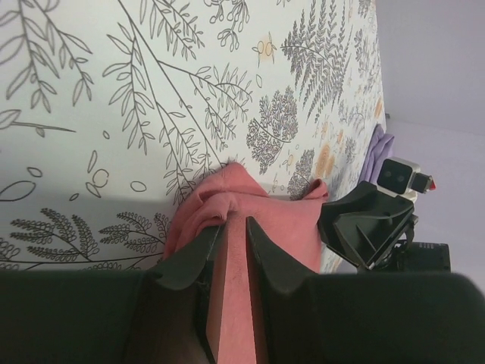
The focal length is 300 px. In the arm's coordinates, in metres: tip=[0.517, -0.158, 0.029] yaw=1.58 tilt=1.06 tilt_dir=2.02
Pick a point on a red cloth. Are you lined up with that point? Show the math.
Red cloth: pixel (228, 197)
Where the gripper would land if lowered straight down: (233, 220)
Offset right in the image ≈ -0.001 m
Offset up in the image ≈ 0.014 m
Image right, in the arm's axes = (cos(yaw), sin(yaw)) = (cos(1.58), sin(1.58)) = (-0.009, 1.000)
Image up, in the arm's axes = (-sin(yaw), cos(yaw)) = (-1.000, -0.009)
Move = offset right · image right + offset up · image up = -0.001 · (-0.009, 1.000) + 0.014 · (-1.000, -0.009) = (-0.014, -0.001) m
Target = tip + move = (0.517, -0.158) + (-0.014, -0.001) = (0.503, -0.159) m
Length of the move = √((-0.014)² + (-0.001)²) = 0.014 m
Lined up (within 0.02 m)? 0.014 < 0.02, so yes
